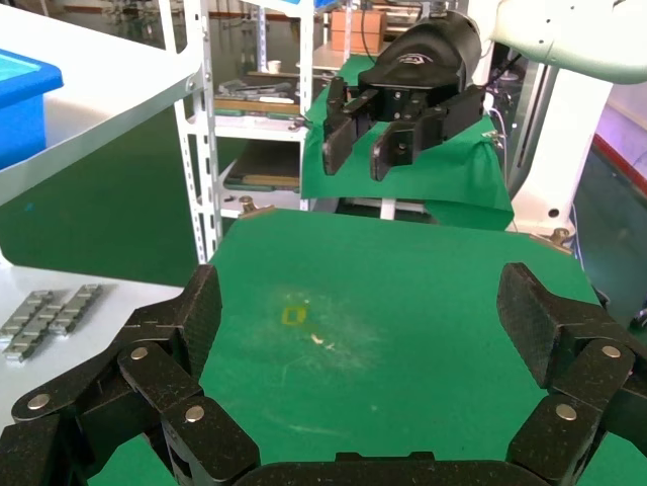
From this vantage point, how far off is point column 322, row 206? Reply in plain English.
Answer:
I'd estimate 183.6 centimetres.
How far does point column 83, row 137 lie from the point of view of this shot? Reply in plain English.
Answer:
About 36.9 centimetres.
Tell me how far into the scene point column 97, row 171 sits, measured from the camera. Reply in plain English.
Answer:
Depth: 271.0 centimetres.
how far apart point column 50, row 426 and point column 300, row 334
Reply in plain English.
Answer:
47.6 centimetres
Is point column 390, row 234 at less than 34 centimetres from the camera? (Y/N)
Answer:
N
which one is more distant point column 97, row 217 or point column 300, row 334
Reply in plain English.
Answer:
That's point column 97, row 217.
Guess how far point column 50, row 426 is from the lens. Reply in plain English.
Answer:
Looks like 8.5 centimetres.
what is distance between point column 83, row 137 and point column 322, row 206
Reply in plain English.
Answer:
approx 148.2 centimetres
